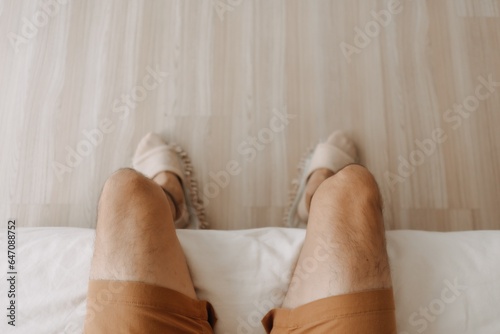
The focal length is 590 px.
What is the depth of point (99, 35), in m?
1.444
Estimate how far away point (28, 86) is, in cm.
141.7
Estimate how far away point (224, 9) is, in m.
1.450
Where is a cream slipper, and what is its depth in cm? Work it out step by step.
Pixel: (177, 165)
Edge pixels: (145, 135), (206, 227)
Span in the image = sqrt((206 - 145)^2 + (227 - 135)^2) = 110 px
Physical span: about 25.0 cm
Depth = focal length * physical span / span in the image = 590 * 25.0 / 110 = 134.1 cm
